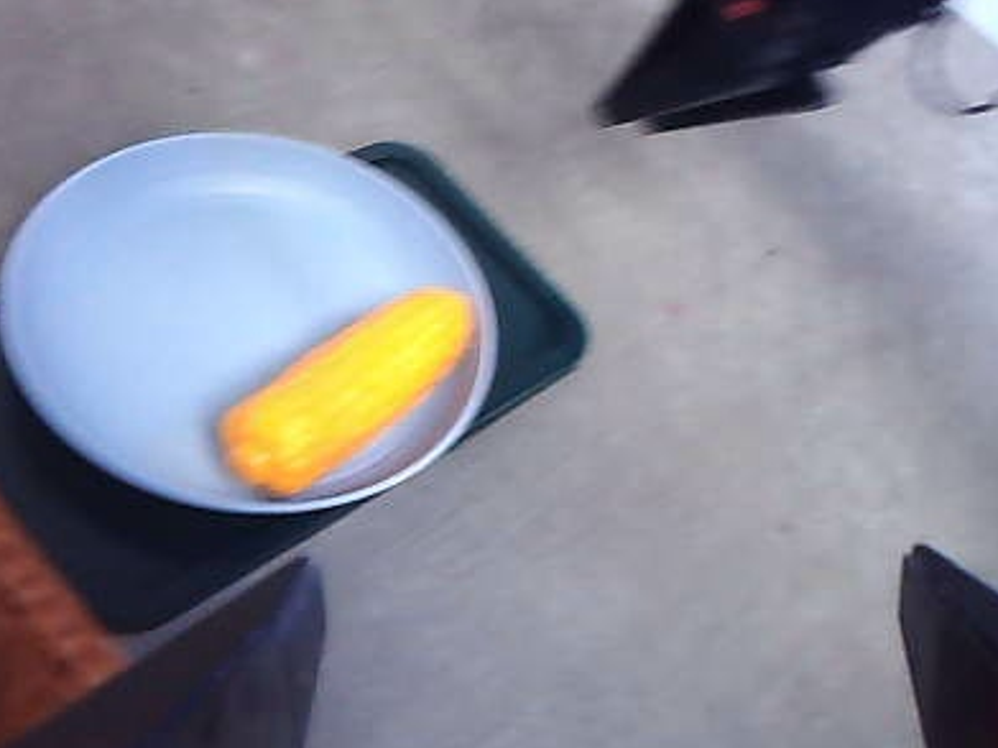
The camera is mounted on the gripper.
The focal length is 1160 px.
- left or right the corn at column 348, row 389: left
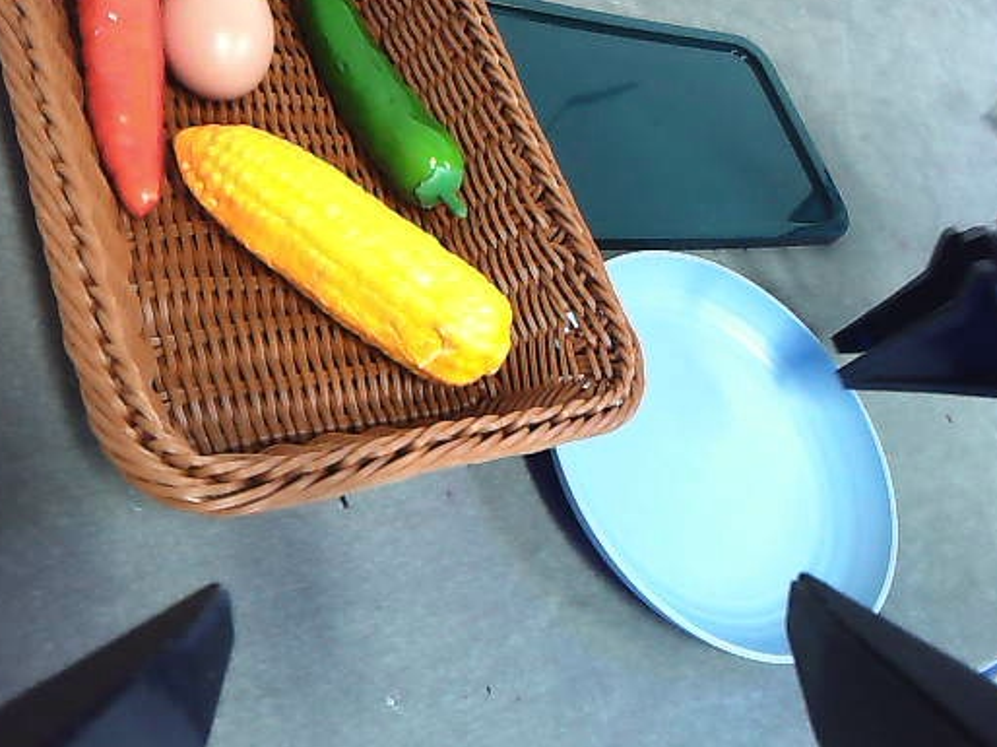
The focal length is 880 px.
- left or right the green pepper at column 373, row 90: left
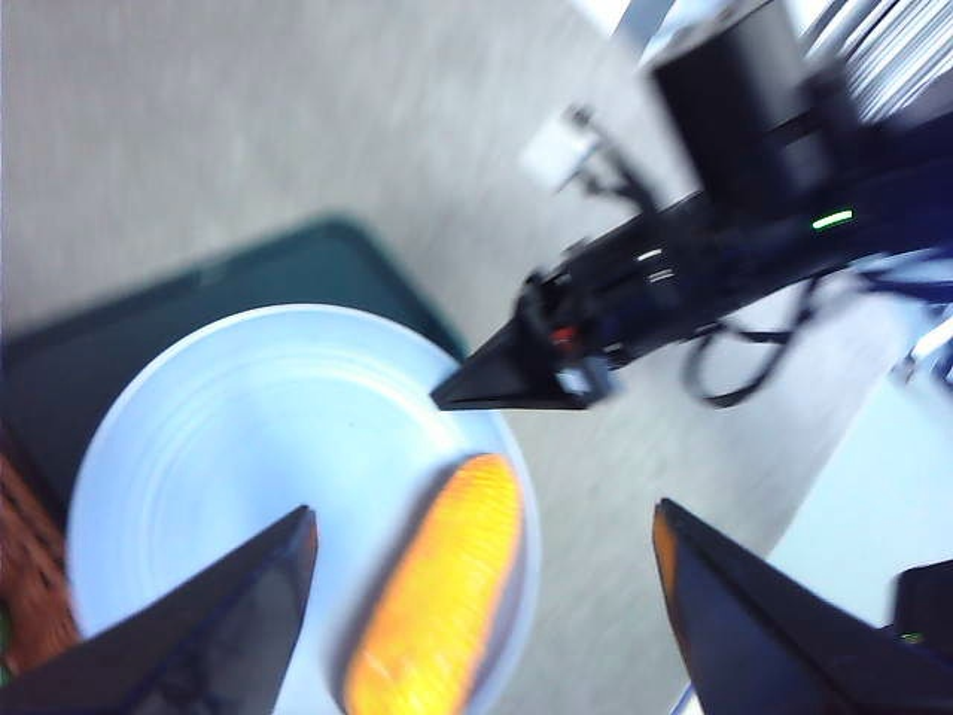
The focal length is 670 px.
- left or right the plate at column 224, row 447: left
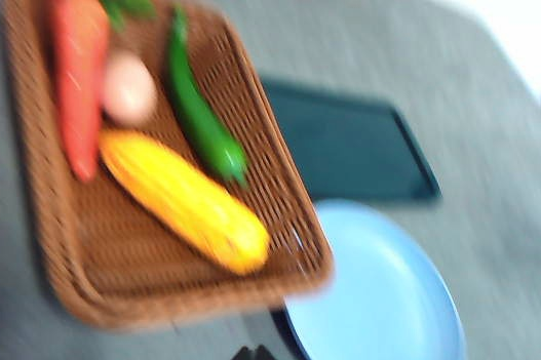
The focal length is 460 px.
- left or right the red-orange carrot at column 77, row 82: left
